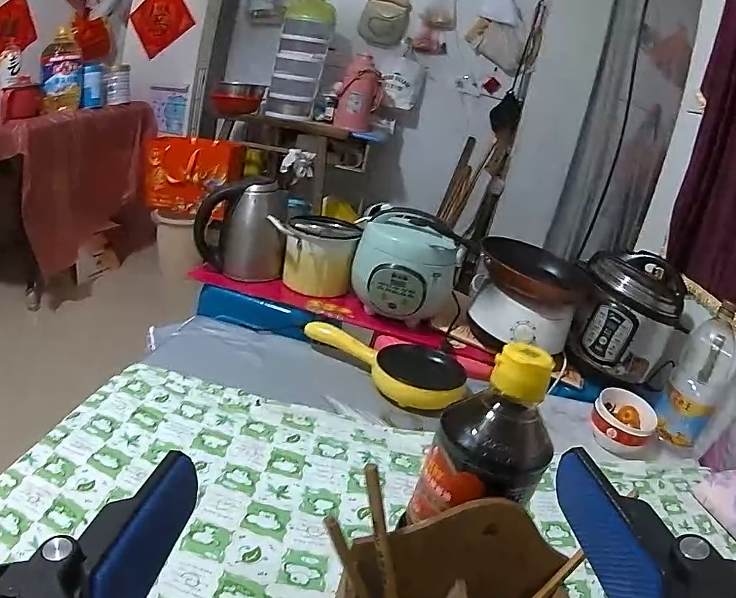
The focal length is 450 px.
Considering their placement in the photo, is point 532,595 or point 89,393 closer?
point 532,595

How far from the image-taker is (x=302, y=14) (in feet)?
5.56

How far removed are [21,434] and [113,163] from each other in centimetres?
112.9

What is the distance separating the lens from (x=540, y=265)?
938 mm

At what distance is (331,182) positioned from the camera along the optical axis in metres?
2.09

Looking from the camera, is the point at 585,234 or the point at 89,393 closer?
the point at 89,393

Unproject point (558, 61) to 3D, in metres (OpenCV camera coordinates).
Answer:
(0.890, -1.142, 1.783)

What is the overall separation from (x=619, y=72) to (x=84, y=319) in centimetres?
259.6

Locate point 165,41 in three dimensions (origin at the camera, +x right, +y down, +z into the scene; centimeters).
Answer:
(-101.6, -130.6, 182.8)

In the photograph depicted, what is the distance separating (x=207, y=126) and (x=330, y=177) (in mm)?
759

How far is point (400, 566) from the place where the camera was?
223 millimetres

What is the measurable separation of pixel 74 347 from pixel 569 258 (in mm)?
2212

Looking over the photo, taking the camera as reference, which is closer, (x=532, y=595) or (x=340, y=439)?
(x=532, y=595)

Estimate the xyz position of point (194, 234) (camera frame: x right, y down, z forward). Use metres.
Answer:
(-0.378, -0.144, 0.926)

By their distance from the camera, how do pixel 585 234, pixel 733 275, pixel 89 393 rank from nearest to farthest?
pixel 733 275 → pixel 89 393 → pixel 585 234

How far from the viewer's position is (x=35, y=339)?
4.181 feet

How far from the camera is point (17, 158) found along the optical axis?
108.3 centimetres

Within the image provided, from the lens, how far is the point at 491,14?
186.4 centimetres

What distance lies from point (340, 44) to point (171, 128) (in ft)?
3.10

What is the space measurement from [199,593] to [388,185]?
7.337 feet

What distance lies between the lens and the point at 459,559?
222mm

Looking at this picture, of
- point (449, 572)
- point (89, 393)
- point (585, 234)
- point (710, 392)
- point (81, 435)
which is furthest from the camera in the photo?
point (585, 234)

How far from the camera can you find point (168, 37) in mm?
1817
